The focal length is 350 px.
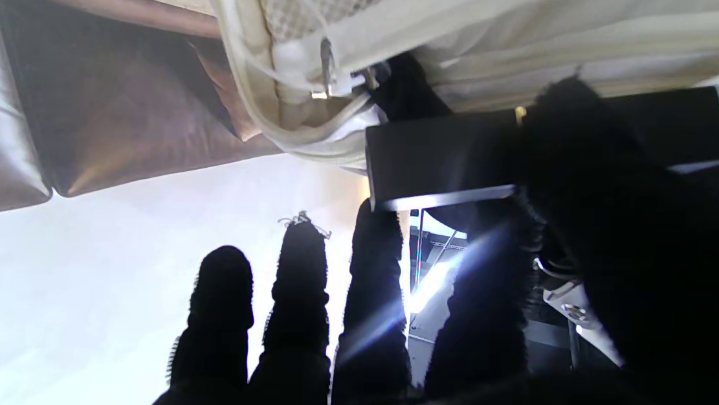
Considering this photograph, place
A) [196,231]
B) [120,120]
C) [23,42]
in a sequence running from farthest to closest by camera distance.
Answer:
[196,231] > [120,120] > [23,42]

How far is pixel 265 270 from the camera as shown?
612 mm

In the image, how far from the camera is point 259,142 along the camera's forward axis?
0.61m

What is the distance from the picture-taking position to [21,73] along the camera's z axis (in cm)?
31.6

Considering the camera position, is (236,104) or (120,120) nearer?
(120,120)

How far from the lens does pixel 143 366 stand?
41.6 cm

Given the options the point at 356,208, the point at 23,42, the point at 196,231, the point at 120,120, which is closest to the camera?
the point at 23,42

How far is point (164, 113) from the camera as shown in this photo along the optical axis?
1.465 feet

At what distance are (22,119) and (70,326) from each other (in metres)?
0.21

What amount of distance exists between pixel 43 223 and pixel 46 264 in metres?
0.04

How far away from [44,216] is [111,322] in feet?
0.45

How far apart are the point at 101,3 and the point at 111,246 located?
0.27m

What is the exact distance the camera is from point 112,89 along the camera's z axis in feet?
1.28

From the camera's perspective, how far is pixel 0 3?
0.30m

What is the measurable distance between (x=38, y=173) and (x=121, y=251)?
11.5 centimetres

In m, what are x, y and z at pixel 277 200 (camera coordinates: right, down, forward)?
(-0.151, -0.003, 0.648)

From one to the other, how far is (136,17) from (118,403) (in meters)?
0.46

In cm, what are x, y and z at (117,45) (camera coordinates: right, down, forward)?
(-28.0, -18.2, 39.9)

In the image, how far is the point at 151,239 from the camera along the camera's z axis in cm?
42.7

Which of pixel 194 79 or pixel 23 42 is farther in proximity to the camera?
pixel 194 79

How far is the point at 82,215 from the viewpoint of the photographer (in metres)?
0.36

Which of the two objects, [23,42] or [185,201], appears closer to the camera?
[23,42]

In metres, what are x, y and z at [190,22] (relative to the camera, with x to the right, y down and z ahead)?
(-0.236, -0.250, 0.486)
